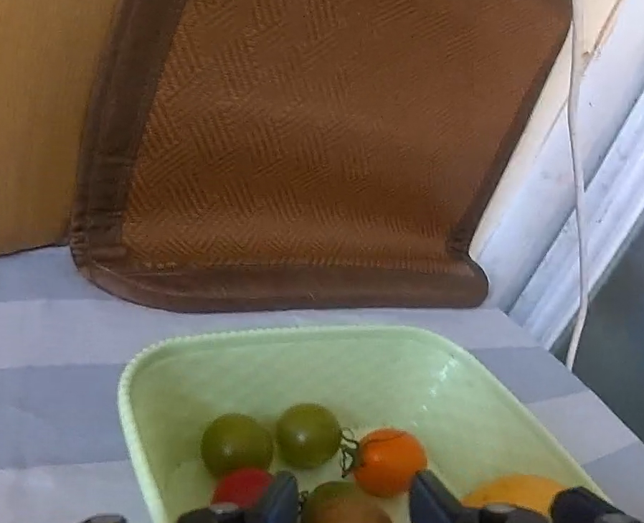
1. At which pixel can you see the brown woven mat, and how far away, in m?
(306, 118), 0.356 m
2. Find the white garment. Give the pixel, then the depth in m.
not visible
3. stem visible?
yes
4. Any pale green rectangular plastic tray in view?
yes
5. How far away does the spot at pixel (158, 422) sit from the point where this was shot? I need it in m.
0.175
